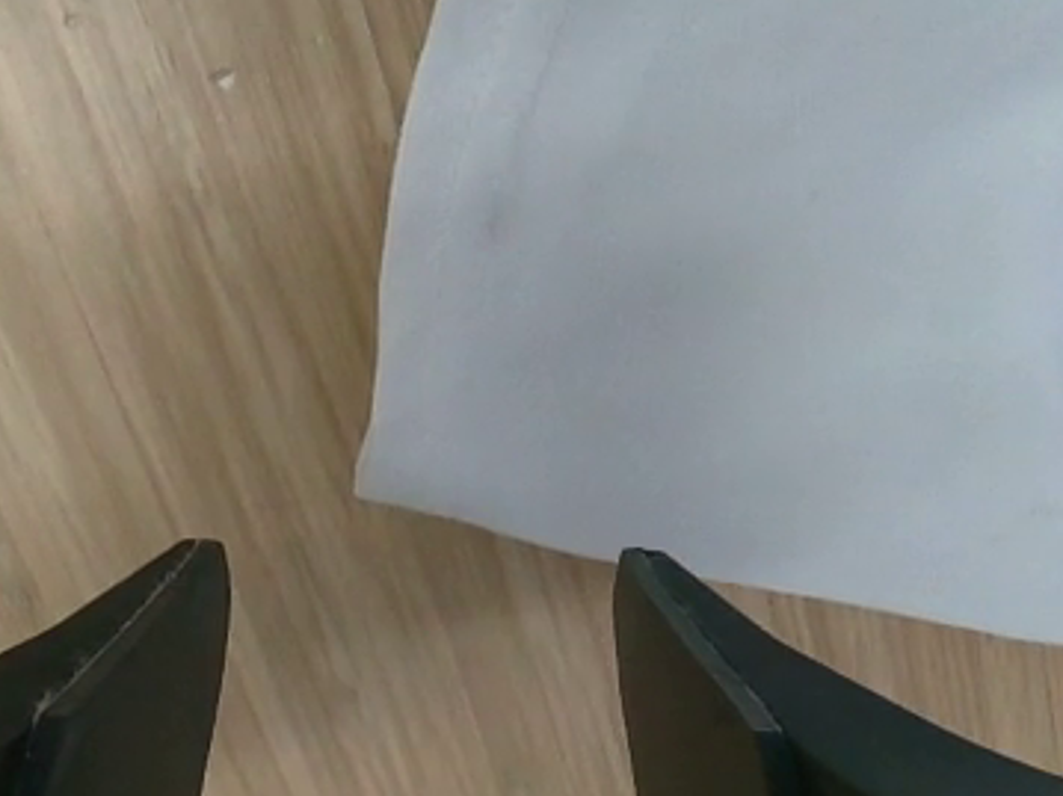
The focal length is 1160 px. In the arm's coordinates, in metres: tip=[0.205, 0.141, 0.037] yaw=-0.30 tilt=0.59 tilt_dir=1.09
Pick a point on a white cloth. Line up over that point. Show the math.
White cloth: at (886, 196)
Spot straight below the gripper: (394, 505)
Error right in the picture ≈ 0.072 m
Error up in the picture ≈ 0.046 m
Picture right, in the arm's axes = (cos(yaw), sin(yaw)) = (cos(-0.30), sin(-0.30)) = (0.955, -0.296)
Picture up, in the arm's axes = (-sin(yaw), cos(yaw)) = (0.296, 0.955)
Move = error right × picture right + error up × picture up = 0.072 × (0.955, -0.296) + 0.046 × (0.296, 0.955) = (0.082, 0.023) m
Target = tip + move = (0.205, 0.141) + (0.082, 0.023) = (0.287, 0.164) m
Length of the move = √(0.082² + 0.023²) = 0.085 m
Lined up before the move (within 0.02 m)? 0.085 ≥ 0.02, so no
